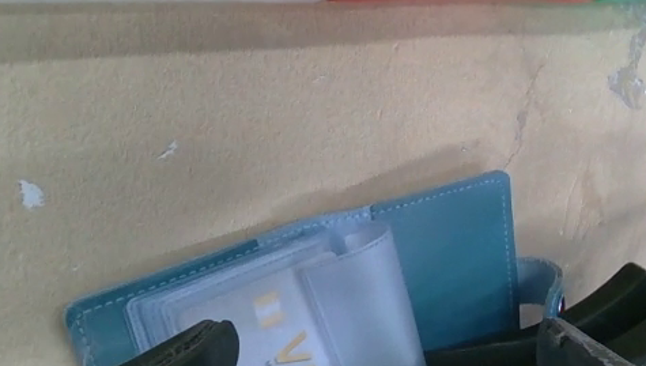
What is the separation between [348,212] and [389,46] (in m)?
0.062

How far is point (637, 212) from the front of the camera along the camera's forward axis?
30.9 centimetres

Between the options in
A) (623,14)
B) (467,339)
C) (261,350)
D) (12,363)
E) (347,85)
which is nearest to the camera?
(12,363)

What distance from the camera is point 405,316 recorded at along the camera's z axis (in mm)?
204

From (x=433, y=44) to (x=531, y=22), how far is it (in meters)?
0.056

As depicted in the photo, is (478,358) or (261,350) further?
(478,358)

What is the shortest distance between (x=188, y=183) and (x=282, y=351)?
0.061 metres

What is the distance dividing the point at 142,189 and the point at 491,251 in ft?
0.443

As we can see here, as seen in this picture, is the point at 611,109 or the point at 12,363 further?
the point at 611,109

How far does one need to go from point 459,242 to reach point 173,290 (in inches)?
4.29

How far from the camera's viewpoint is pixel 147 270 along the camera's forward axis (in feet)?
0.595

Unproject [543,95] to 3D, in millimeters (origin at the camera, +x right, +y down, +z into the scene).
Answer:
(100, -40, 258)

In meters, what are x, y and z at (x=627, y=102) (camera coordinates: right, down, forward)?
(0.160, -0.043, 0.291)

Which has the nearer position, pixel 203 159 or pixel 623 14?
pixel 203 159

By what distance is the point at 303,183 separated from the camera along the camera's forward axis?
203mm

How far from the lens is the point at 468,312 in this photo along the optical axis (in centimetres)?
23.2

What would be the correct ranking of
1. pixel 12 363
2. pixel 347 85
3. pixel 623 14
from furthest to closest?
pixel 623 14, pixel 347 85, pixel 12 363

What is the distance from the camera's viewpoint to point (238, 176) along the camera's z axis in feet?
0.630

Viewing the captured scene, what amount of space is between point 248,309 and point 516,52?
15.5 cm

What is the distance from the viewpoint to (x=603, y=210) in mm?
291

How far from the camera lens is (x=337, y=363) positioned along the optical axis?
20.1cm

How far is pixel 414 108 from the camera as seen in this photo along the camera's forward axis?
223 millimetres

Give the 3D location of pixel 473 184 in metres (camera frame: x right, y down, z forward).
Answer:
(0.060, 0.001, 0.226)
